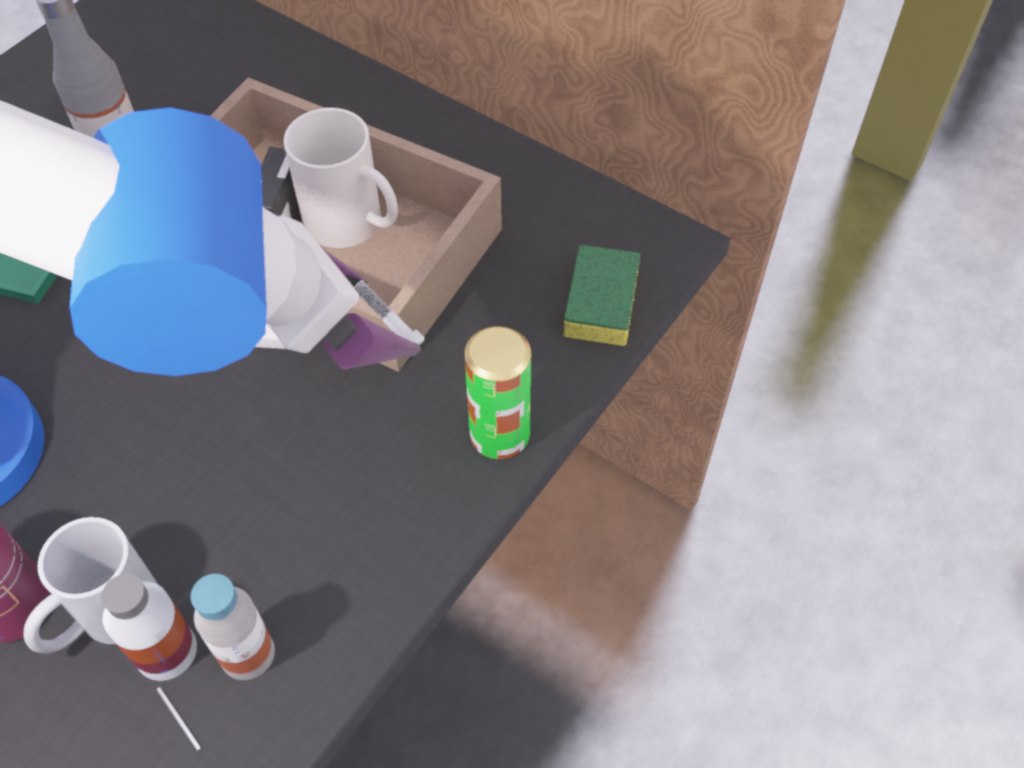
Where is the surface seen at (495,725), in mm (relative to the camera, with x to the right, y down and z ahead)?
(-24, 500, 1618)

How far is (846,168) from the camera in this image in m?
2.232

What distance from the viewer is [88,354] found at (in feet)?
3.440

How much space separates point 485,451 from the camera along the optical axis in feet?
3.196

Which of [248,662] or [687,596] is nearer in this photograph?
[248,662]

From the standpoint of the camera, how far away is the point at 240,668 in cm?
85.2

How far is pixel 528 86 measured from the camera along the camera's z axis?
51.64 inches

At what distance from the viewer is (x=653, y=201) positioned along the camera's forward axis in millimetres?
1153

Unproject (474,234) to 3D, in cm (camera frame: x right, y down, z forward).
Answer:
(-3.6, -14.5, 106.9)

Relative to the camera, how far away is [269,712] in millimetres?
860

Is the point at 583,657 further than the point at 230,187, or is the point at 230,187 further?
the point at 583,657

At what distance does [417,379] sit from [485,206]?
181 mm

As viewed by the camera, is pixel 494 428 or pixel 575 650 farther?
pixel 575 650

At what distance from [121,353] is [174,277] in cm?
7.7

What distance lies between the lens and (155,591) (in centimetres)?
81.7

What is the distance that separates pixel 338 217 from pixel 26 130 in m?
0.470

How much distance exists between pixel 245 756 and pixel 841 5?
0.815m

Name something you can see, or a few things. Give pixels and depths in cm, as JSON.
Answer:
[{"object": "sponge", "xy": [601, 295], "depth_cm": 104.6}]
